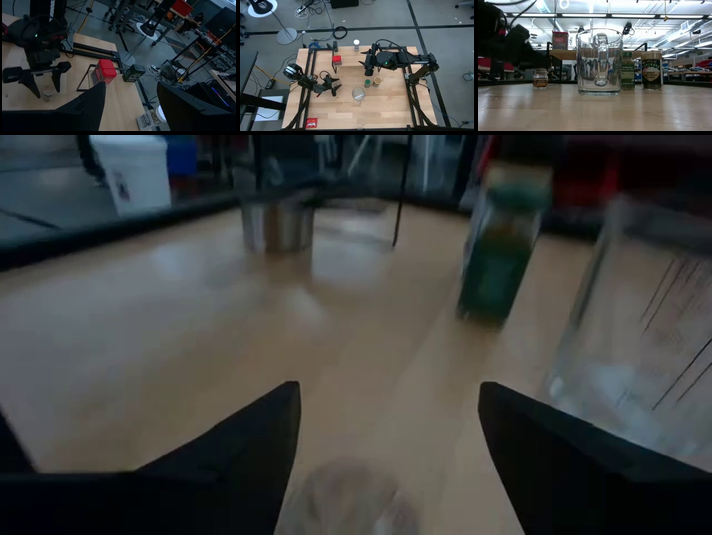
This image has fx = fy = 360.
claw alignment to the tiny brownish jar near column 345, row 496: 1.6 cm to the left; 6.7 cm down
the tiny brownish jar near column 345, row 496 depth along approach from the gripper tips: 3.2 cm
